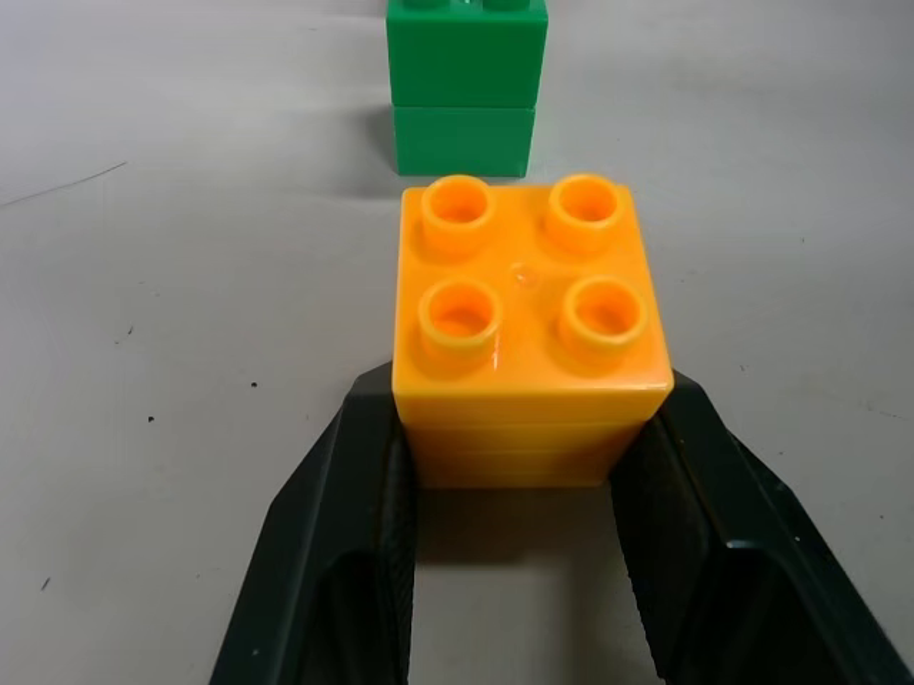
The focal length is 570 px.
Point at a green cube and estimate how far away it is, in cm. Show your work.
Position in the image: (459, 53)
Endpoints: (389, 53), (543, 53)
Apparent size = 543 - 389 = 154 px
Real size ≈ 3.1 cm
Depth = focal length · real size / apparent size = 570 · 3.1 / 154 = 11.5 cm
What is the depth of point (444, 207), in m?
0.077
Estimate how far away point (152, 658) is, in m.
0.083
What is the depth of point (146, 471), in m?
0.099
